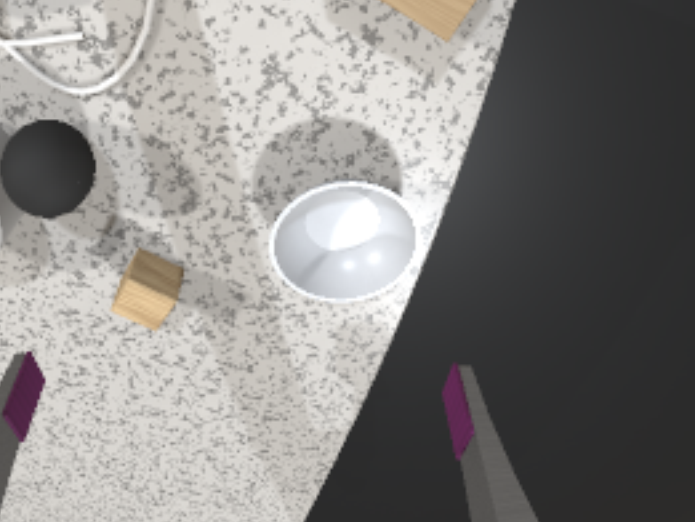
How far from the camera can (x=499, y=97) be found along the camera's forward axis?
109.5cm

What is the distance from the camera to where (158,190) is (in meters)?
0.315

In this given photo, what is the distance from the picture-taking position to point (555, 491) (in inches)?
97.95

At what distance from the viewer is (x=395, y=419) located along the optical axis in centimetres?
183.6

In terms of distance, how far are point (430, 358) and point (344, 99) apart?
141.9 centimetres

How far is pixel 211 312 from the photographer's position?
38.6 cm

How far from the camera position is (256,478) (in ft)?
1.829

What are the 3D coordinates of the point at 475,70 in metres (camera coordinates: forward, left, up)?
(0.285, -0.074, 0.105)

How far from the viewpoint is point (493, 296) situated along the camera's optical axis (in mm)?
1484

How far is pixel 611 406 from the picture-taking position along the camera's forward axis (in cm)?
199.2

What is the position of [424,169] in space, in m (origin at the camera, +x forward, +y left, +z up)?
(0.323, -0.048, 0.055)

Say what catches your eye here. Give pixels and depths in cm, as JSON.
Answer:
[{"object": "bowl", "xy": [344, 241], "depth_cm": 34.8}, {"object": "ball", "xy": [46, 169], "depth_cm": 24.2}]
